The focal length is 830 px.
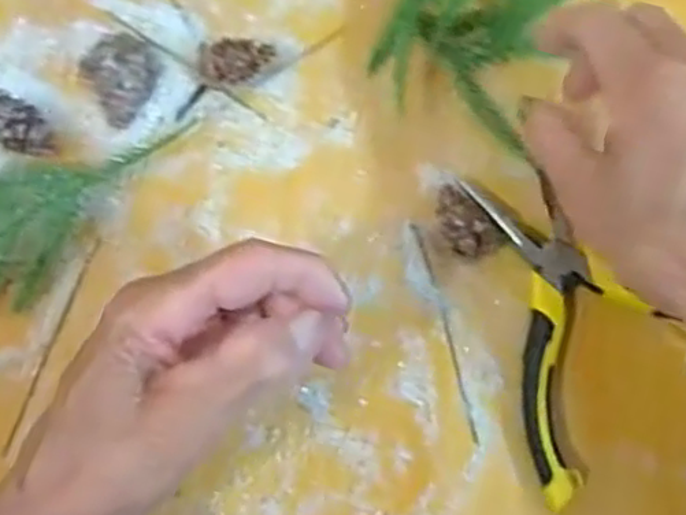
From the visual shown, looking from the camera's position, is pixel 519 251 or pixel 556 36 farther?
pixel 519 251

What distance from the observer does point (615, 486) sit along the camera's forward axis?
1.152 feet

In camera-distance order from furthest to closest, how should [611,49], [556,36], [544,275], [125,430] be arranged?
[544,275] → [556,36] → [611,49] → [125,430]

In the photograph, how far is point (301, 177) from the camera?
386 mm

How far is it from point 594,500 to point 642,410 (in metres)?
0.044

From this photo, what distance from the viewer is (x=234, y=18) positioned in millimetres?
400

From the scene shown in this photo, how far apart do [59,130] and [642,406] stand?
0.941 ft

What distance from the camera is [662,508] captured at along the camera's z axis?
0.349 metres

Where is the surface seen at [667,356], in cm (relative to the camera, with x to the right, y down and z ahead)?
(14.2, 4.3, 35.9)

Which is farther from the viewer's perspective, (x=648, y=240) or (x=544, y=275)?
(x=544, y=275)

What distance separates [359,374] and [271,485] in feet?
0.196

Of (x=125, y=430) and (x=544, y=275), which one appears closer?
(x=125, y=430)

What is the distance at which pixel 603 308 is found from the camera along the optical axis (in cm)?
36.9

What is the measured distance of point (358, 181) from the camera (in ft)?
1.257

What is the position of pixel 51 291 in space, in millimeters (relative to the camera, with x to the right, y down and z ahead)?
(-128, 15, 370)

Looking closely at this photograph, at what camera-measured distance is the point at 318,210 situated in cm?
38.2

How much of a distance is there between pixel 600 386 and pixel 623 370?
0.041ft

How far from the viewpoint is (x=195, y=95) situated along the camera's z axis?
1.283ft

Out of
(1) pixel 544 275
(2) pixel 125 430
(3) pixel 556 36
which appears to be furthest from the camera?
(1) pixel 544 275

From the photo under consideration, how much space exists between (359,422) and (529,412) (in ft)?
0.239

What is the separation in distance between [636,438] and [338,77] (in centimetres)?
21.1

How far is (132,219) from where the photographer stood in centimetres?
37.7

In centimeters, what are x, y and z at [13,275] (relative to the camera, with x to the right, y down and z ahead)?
(-14.4, 0.8, 36.8)
